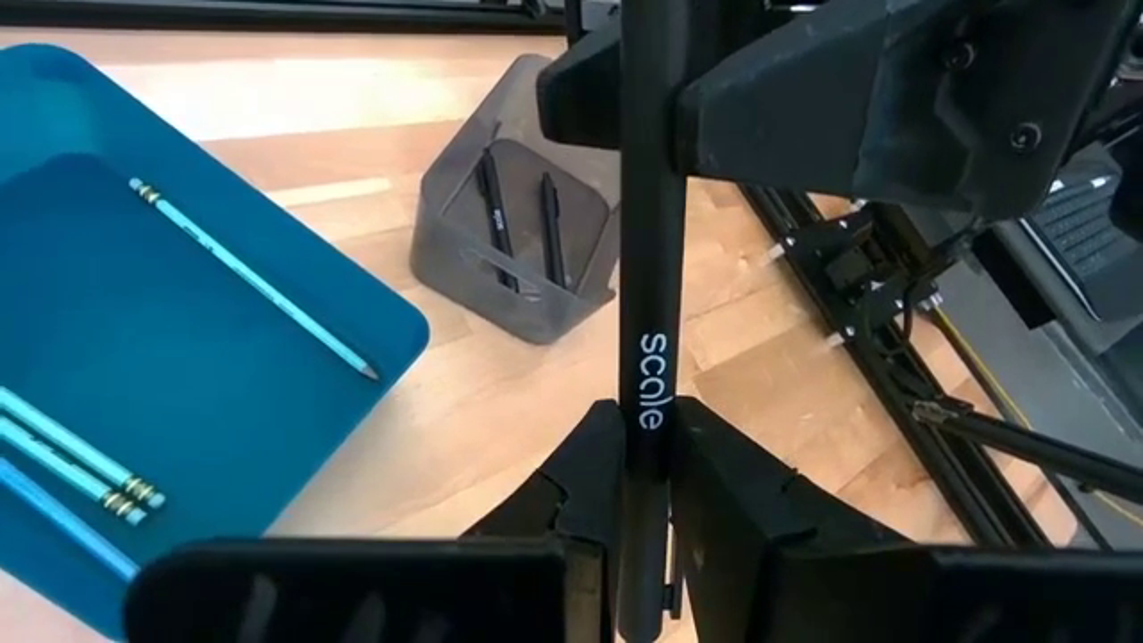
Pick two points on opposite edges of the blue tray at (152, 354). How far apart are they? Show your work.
Real size ≈ 17.0 cm
Edges: (15, 463), (231, 174)
Size in pixels = √((231 − 15)² + (463 − 174)²) = 361 px
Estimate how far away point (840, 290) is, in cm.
58.1
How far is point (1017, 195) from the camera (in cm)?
11.1
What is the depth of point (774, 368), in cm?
52.8
